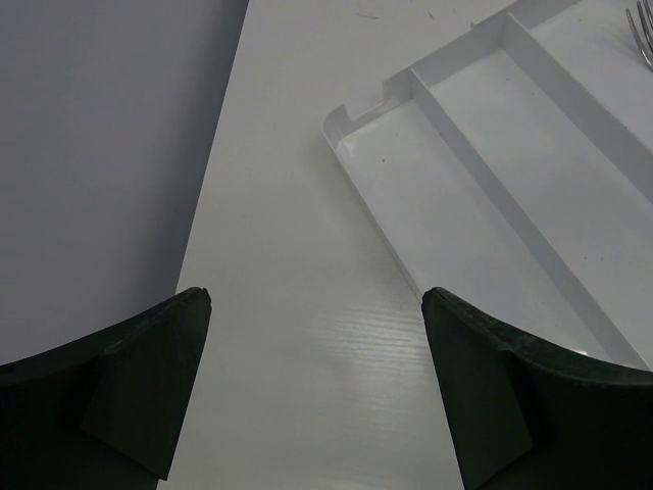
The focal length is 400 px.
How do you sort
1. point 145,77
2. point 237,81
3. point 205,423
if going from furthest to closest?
point 237,81
point 145,77
point 205,423

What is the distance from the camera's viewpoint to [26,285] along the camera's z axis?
0.23 meters

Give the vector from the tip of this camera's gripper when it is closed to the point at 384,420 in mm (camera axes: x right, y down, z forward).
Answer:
(40, 89, 97)

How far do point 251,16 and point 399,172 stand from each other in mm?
234

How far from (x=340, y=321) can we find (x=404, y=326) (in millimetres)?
43

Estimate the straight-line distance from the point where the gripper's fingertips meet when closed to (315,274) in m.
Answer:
0.14

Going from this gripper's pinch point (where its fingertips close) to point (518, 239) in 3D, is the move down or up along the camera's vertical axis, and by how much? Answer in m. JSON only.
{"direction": "up", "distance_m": 0.024}

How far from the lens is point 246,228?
31.3 centimetres

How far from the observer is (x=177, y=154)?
34.8 cm

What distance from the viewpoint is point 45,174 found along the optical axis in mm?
241

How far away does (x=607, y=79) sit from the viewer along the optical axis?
0.28 meters

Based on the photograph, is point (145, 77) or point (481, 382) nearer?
point (481, 382)

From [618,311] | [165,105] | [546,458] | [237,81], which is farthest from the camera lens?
[237,81]

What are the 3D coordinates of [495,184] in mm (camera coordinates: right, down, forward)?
(107, -43, 257)

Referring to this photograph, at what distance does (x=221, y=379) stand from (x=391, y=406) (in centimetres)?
11.8

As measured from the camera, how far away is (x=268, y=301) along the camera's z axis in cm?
28.9

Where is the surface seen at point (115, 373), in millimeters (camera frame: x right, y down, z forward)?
(-47, 27, 88)

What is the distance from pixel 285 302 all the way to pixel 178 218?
5.04 inches

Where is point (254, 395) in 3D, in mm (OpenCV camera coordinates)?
(-51, 98, 269)

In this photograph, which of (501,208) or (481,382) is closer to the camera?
(481,382)

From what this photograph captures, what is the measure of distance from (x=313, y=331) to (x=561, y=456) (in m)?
0.22

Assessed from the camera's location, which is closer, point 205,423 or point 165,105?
point 205,423

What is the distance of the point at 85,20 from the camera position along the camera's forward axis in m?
0.26

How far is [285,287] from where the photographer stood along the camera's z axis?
29.0cm

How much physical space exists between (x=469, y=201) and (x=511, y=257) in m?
0.05

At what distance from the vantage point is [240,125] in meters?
0.35

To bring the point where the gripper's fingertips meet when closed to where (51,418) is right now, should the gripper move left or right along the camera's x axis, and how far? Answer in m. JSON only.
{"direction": "left", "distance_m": 0.042}
